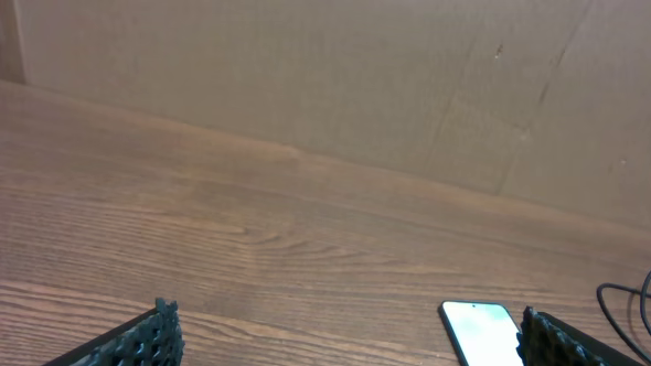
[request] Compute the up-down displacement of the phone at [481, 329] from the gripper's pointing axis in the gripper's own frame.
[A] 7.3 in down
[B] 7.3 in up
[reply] A
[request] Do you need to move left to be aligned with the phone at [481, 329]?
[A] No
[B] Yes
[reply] A
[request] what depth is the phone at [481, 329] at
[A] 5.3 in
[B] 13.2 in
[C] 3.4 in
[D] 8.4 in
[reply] B
